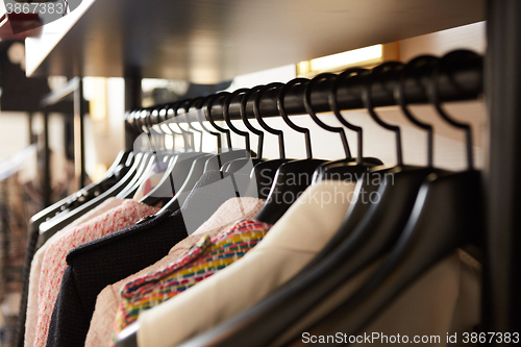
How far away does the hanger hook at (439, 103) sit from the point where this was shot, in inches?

23.6

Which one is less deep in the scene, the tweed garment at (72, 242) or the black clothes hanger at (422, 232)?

black clothes hanger

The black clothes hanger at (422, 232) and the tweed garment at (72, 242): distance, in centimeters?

50.6

